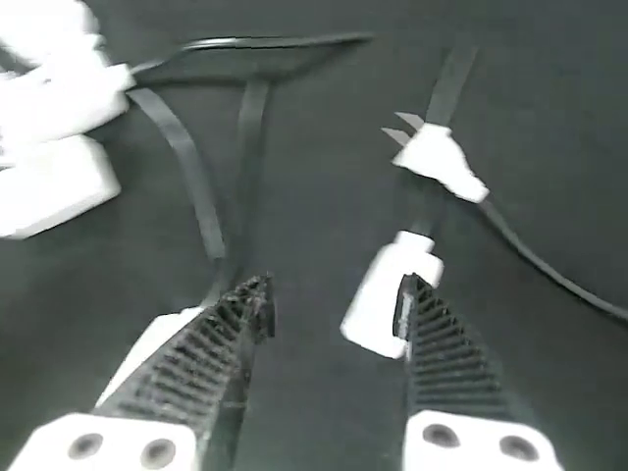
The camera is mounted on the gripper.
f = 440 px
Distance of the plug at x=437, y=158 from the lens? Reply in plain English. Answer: I'd estimate 21.2 cm.
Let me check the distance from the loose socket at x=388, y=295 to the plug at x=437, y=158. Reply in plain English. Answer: Somewhere around 6.9 cm.
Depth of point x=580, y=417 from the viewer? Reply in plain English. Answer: It's about 21.8 cm away.
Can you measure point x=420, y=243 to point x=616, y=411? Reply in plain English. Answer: It comes to 13.1 cm.
